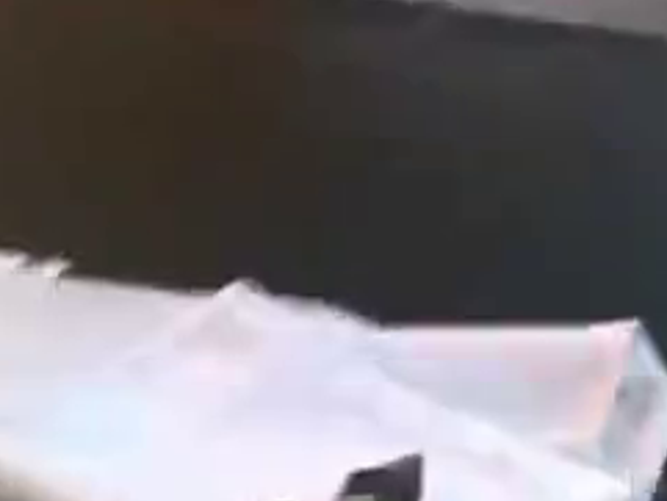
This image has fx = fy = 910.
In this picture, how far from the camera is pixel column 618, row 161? Approximately 46 cm.
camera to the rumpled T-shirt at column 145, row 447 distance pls The rumpled T-shirt at column 145, row 447 sits about 32 cm away.
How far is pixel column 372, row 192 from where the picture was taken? Looks like 46 cm.
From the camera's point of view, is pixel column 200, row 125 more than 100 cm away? No
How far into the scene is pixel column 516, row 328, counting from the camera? It's about 37 cm away.
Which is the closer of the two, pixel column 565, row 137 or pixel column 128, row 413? Pretty sure it's pixel column 128, row 413.
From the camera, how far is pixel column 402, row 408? Around 31 cm.
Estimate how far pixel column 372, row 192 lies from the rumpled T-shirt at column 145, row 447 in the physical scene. My estimate is 19 cm.
